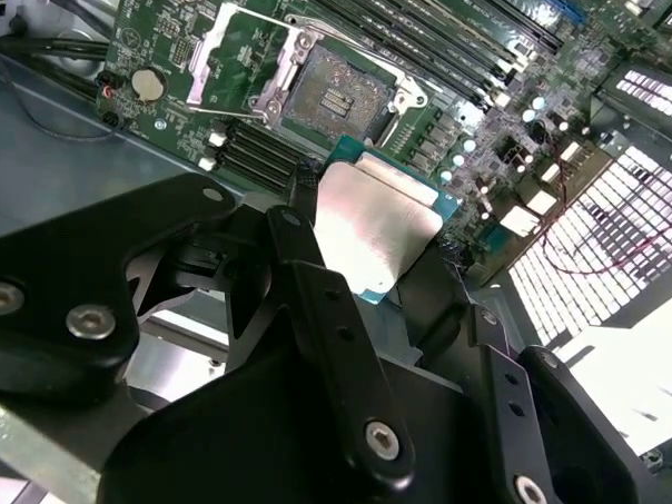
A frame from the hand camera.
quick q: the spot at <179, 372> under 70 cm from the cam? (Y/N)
Y
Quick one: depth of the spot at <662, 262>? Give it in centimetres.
21.3 cm
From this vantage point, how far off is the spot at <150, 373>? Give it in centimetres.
37.7 cm
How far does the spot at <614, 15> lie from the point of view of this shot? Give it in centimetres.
21.1 cm
